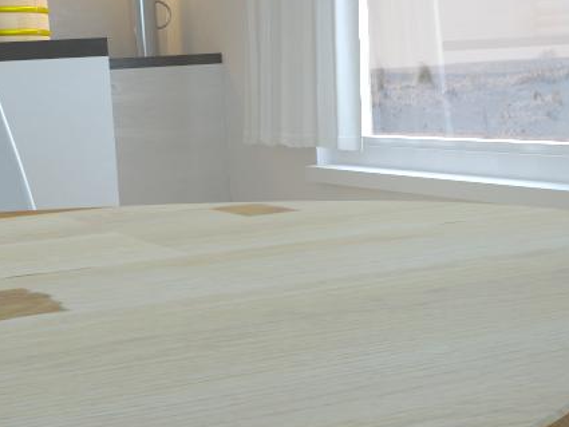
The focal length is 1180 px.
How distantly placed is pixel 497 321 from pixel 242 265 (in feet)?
0.78

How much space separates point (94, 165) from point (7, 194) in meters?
0.96

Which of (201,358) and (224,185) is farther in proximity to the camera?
(224,185)

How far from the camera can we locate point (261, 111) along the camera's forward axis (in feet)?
13.1

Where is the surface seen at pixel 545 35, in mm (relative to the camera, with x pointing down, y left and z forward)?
(-444, -650, 2972)

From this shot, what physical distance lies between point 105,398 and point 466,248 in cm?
37

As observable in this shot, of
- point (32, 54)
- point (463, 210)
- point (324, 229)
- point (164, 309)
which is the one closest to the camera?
point (164, 309)

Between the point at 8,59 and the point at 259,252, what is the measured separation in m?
1.77

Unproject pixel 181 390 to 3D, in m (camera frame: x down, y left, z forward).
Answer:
(0.07, 0.04, 0.45)

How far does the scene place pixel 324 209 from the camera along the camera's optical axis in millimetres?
1029

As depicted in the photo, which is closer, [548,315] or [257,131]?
[548,315]

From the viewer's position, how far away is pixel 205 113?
4.58 metres

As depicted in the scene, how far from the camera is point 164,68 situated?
4490 mm

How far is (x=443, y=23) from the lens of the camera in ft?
11.1

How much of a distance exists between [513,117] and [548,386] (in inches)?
109

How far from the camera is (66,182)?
2520 millimetres

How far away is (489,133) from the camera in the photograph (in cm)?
323

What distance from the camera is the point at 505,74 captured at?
3137 millimetres

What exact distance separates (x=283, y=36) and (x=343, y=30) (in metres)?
0.29

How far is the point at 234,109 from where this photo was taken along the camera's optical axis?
14.8 ft

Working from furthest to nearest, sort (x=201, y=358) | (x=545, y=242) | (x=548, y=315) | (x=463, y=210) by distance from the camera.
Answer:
(x=463, y=210) > (x=545, y=242) > (x=548, y=315) > (x=201, y=358)

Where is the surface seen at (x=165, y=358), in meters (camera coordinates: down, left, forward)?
(0.06, 0.05, 0.51)

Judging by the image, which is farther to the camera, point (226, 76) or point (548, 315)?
point (226, 76)
